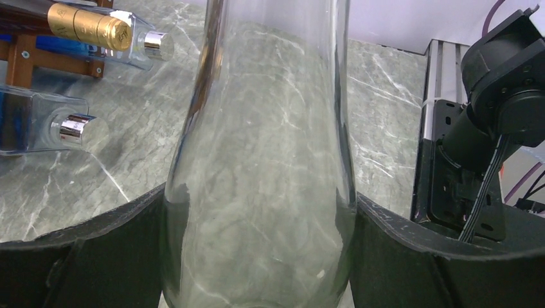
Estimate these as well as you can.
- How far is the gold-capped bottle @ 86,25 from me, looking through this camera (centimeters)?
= 24.4
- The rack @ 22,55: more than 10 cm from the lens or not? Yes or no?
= Yes
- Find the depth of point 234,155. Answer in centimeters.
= 10.8
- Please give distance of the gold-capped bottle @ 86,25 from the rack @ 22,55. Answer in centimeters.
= 12.2
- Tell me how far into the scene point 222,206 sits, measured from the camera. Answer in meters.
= 0.103
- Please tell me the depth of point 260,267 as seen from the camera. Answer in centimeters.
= 10.0
